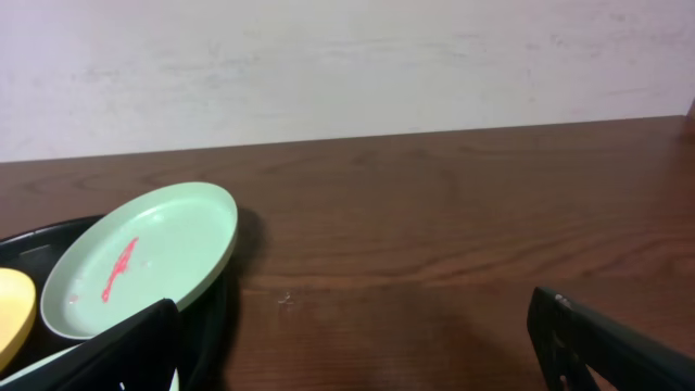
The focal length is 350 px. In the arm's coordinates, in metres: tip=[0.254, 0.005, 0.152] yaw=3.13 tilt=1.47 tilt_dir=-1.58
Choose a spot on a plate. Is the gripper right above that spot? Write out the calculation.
Plate: pixel (17, 291)
Where the gripper would land: below the image
Gap right in the image ≈ -0.329 m
Gap up in the image ≈ 0.178 m
Image right, in the arm's axes = (cos(yaw), sin(yaw)) = (cos(3.13), sin(3.13)) = (-1.000, 0.012)
Image up, in the arm's axes = (-sin(yaw), cos(yaw)) = (-0.012, -1.000)
Move = gap right * image right + gap up * image up = -0.329 * (-1.000, 0.012) + 0.178 * (-0.012, -1.000) = (0.327, -0.182) m
Goal = tip + move = (0.254, 0.005) + (0.327, -0.182) = (0.581, -0.177) m
Distance to move = sqrt(0.327^2 + (-0.182)^2) = 0.374 m
Lined up (within 0.02 m)? 0.374 >= 0.02, so no
